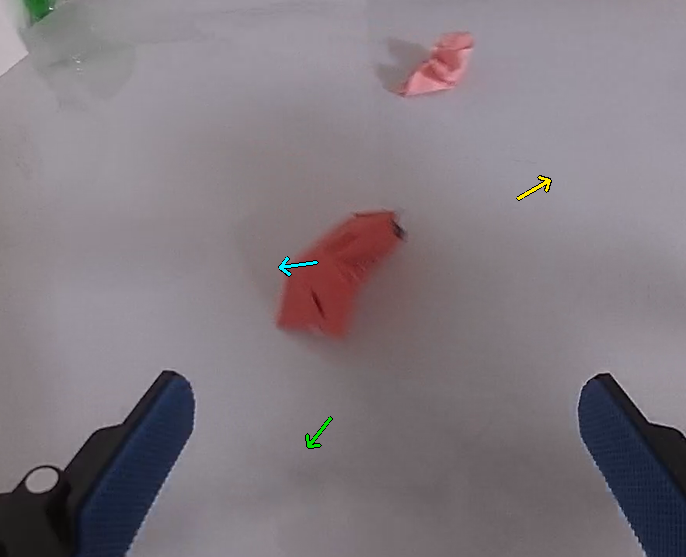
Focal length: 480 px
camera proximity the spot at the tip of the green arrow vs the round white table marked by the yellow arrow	The spot at the tip of the green arrow
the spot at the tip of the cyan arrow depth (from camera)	24.4 cm
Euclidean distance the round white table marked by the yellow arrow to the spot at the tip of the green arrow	19.3 cm
